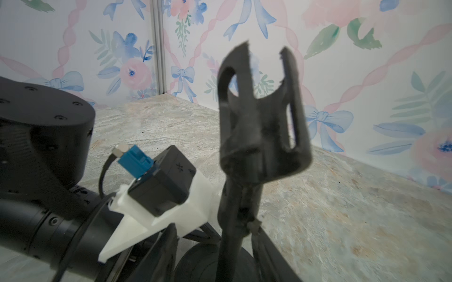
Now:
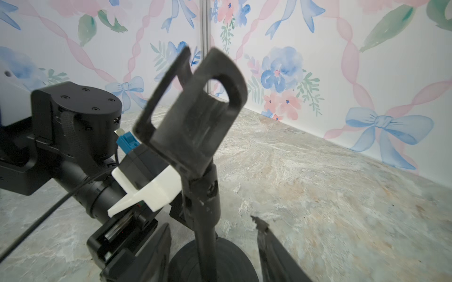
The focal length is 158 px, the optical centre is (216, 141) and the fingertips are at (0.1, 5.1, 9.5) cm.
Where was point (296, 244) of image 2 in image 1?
[286, 234]
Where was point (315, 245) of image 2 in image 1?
[300, 230]
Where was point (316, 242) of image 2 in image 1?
[300, 227]
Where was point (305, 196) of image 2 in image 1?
[281, 187]
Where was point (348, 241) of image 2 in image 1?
[321, 220]
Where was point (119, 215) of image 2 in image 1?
[115, 257]
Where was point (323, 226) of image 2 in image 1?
[301, 211]
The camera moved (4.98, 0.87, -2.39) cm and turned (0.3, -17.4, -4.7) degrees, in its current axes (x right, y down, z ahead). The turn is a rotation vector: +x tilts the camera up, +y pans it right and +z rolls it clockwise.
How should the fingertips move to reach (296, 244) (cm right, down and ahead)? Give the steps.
Same point in image 1: (286, 234)
Lens distortion: small
Without the rotation = (286, 234) rotated by (-0.3, 17.4, 4.7) degrees = (345, 263)
Disparity in x = 345 - 296 = 49 px
Pixels from centre = 345 - 216 = 129 px
Depth = (focal length · move right - pixels from centre · move ahead) / disparity = (158 · 4.98 - 129 · (-2.39)) / 49 = (786.84 - (-308.31)) / 49 = 1095.15 / 49 = 22.4 cm
Right of the camera ≈ 11.4 cm
Down from the camera ≈ 13.7 cm
From the fingertips = (right, down, depth) - fingertips = (11.4, 13.7, 22.4) - (0.1, 5.1, 9.5) = (11.3, 8.6, 12.9) cm
Between the fingers? no
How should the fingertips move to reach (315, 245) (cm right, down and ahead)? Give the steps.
Same point in image 1: (300, 230)
Lens distortion: small
Without the rotation = (300, 230) rotated by (-0.3, 17.4, 4.7) degrees = (366, 264)
Disparity in x = 366 - 315 = 51 px
Pixels from centre = 366 - 216 = 150 px
Depth = (focal length · move right - pixels from centre · move ahead) / disparity = (158 · 4.98 - 150 · (-2.39)) / 51 = (786.84 - (-358.5)) / 51 = 1145.34 / 51 = 22.5 cm
Right of the camera ≈ 14.2 cm
Down from the camera ≈ 14.0 cm
From the fingertips = (right, down, depth) - fingertips = (14.2, 14.0, 22.5) - (0.1, 5.1, 9.5) = (14.1, 8.9, 13.0) cm
Between the fingers? no
